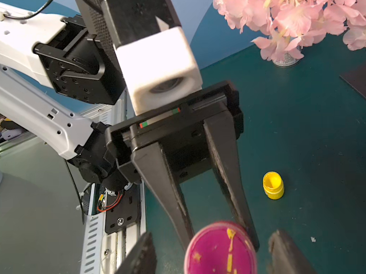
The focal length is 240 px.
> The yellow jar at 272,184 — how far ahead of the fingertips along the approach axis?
About 25.3 centimeters, forward only.
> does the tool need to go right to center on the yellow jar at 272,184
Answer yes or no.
Yes.
